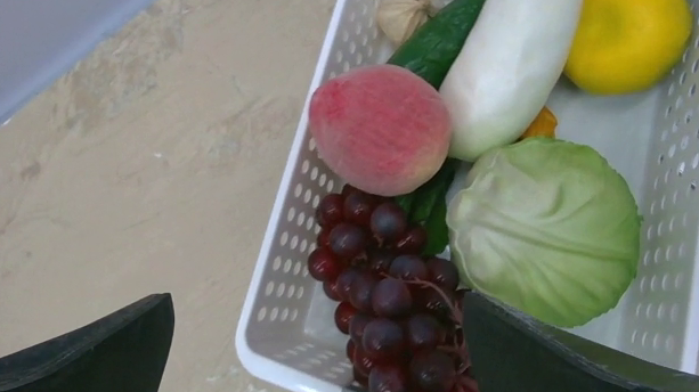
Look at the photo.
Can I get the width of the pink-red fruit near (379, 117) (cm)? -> 7.0
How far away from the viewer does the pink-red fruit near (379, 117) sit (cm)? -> 24.4
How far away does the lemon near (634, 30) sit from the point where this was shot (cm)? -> 27.0
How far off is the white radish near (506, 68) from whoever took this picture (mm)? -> 265
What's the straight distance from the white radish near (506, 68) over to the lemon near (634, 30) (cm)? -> 7.6
